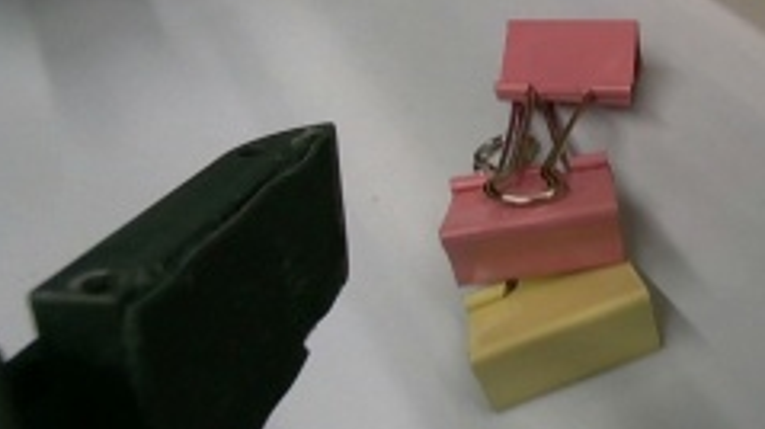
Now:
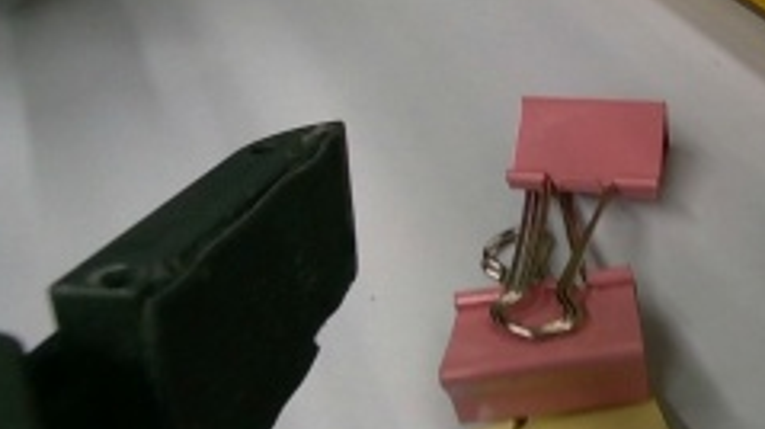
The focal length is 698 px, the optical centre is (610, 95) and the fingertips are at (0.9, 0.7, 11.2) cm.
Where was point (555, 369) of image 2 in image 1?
[542, 228]
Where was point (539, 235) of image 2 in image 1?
[524, 138]
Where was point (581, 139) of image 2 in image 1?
[561, 55]
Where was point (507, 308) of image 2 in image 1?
[499, 183]
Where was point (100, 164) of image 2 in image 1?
[118, 97]
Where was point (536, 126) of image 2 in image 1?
[520, 45]
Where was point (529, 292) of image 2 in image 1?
[517, 174]
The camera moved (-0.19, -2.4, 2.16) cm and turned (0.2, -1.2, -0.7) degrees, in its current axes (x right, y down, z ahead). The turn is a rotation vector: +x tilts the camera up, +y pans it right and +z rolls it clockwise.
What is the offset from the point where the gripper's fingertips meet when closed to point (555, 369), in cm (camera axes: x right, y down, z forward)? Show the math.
In image 1: (542, 228)
Lens distortion: small
Corrected for the turn = (542, 228) rotated by (-0.2, 1.2, 0.7) degrees = (555, 230)
Disparity in y = 230 - 369 = -139 px
Pixels from centre = 230 - 95 = 135 px
Depth = (focal length × move down - pixels from centre × move ahead) / disparity = (698 × (-2.4) - 135 × 2.16) / (-139) = (-1675.2 - 291.6) / (-139) = -1966.8 / (-139) = 14.1 cm
Right of the camera = (x - centre x) × depth / focal length = (555 - 610) × 14.1 / 698 = -1.1 cm
Down from the camera = (y - centre y) × depth / focal length = (369 - 95) × 14.1 / 698 = 5.5 cm
Offset = (right, down, depth) - fingertips = (-1.1, 5.5, 14.1) - (0.9, 0.7, 11.2) = (-2.0, 4.8, 2.9) cm
Would the fingertips close on that exact spot? no
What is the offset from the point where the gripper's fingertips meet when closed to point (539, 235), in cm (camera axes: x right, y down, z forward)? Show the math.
In image 1: (524, 138)
Lens distortion: small
Corrected for the turn = (524, 138) rotated by (-0.2, 1.2, 0.7) degrees = (538, 139)
Disparity in y = 139 - 235 = -96 px
Pixels from centre = 139 - 95 = 44 px
Depth = (focal length × move down - pixels from centre × move ahead) / disparity = (698 × (-2.4) - 44 × 2.16) / (-96) = (-1675.2 - 95.04) / (-96) = -1770.24 / (-96) = 18.4 cm
Right of the camera = (x - centre x) × depth / focal length = (539 - 610) × 18.4 / 698 = -1.9 cm
Down from the camera = (y - centre y) × depth / focal length = (235 - 95) × 18.4 / 698 = 3.7 cm
Offset = (right, down, depth) - fingertips = (-1.9, 3.7, 18.4) - (0.9, 0.7, 11.2) = (-2.8, 3.0, 7.2) cm
Would the fingertips close on that exact spot? no
